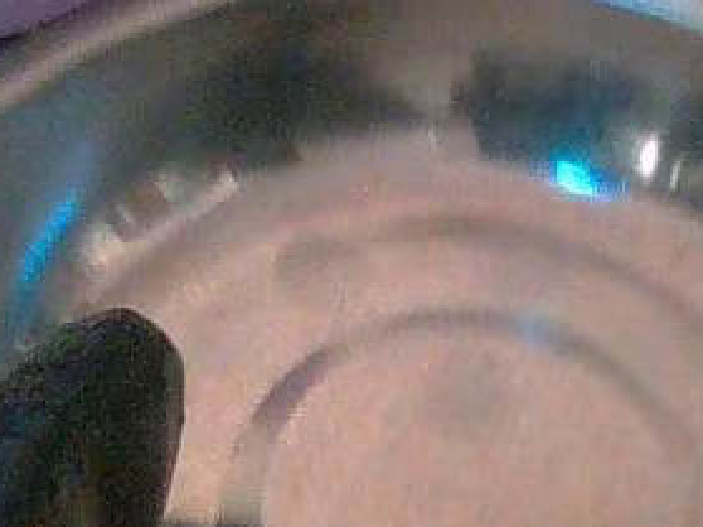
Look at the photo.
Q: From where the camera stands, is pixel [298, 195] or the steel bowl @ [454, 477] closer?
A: the steel bowl @ [454, 477]
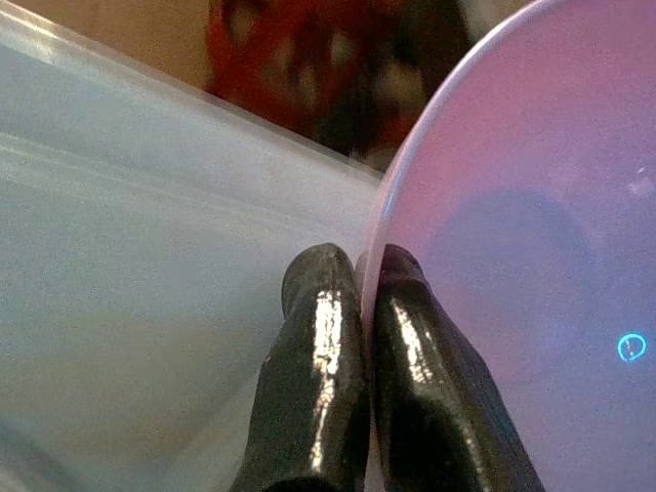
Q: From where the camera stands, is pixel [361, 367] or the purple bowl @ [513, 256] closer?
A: pixel [361, 367]
